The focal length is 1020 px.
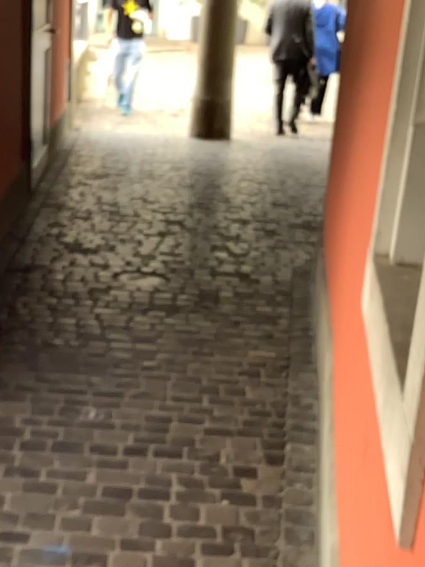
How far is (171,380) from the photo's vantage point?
3.69 meters

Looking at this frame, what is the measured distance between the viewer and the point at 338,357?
241 cm

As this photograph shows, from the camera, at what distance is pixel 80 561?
2459 mm

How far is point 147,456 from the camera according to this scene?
121 inches

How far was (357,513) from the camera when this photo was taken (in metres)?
1.86

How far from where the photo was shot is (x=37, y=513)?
105 inches

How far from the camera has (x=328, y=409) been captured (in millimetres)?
2356

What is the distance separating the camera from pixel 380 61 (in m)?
2.86

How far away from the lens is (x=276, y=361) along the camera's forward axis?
3989 millimetres
